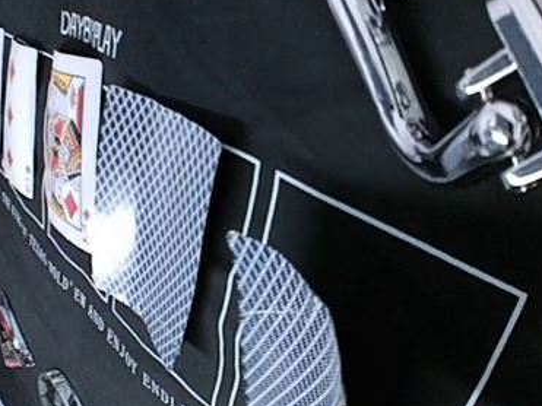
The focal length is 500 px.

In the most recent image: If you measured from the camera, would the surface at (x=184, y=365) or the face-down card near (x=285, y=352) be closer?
the face-down card near (x=285, y=352)
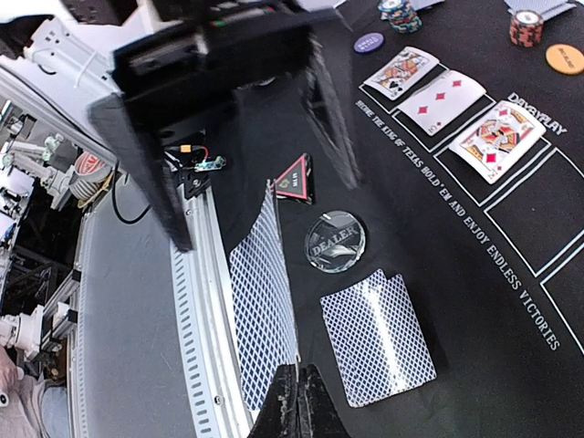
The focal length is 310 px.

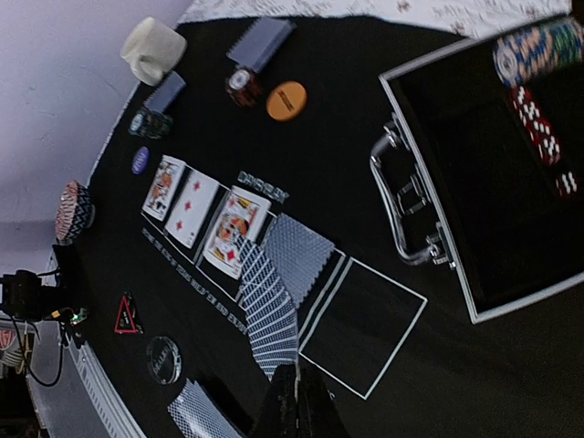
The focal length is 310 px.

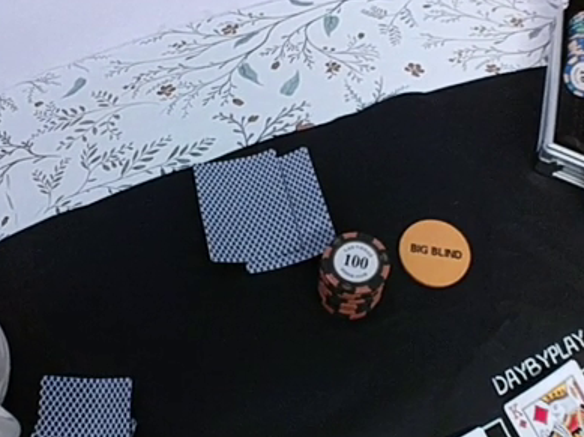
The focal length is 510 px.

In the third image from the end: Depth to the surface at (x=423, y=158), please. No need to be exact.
11 inches
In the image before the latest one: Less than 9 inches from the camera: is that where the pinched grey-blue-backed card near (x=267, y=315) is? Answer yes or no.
yes
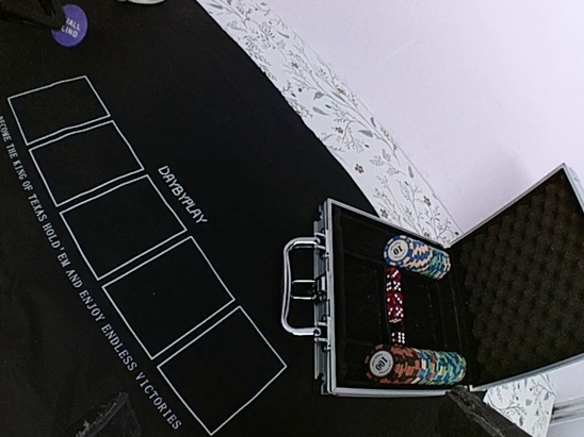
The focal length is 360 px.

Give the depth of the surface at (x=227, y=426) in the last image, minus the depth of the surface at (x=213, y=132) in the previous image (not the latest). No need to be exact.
-5 inches
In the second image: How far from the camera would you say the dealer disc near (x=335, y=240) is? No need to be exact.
11 inches
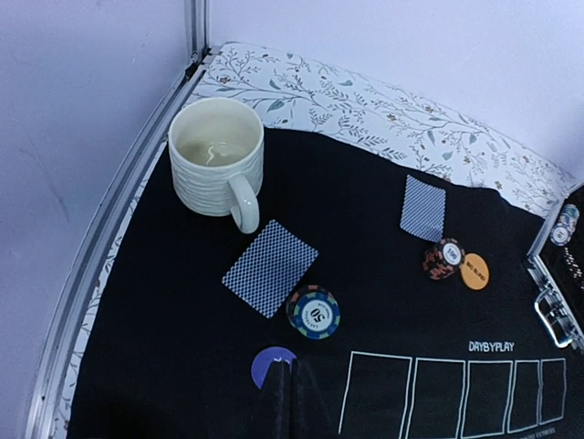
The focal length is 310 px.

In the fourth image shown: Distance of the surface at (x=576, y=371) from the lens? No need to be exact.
11 inches
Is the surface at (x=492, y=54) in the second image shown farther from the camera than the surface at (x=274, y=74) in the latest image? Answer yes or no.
no
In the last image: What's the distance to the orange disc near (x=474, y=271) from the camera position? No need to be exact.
14 inches
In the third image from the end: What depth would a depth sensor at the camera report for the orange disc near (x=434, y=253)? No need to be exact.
13 inches
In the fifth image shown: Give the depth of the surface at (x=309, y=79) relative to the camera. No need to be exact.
22 inches
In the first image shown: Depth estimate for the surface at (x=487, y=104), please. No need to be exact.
3 inches
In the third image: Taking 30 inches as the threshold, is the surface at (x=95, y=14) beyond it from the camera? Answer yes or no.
no
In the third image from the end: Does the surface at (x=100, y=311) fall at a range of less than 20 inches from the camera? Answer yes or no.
yes
